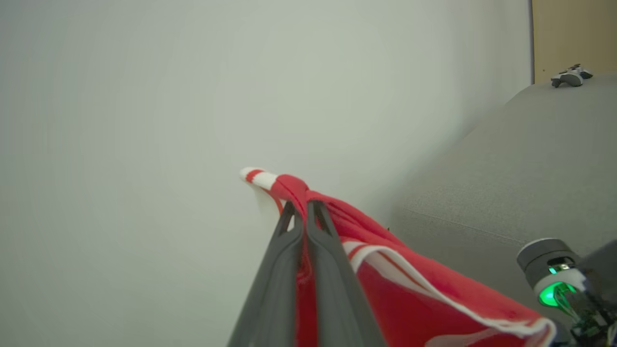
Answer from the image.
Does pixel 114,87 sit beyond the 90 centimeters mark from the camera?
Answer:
no
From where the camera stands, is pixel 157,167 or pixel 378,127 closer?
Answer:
pixel 157,167
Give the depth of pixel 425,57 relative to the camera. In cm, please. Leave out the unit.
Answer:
98.5
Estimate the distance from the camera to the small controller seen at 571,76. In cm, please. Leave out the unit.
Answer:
82.1
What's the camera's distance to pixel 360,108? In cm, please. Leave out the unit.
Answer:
83.8
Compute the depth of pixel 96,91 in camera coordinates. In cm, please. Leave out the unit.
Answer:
47.1
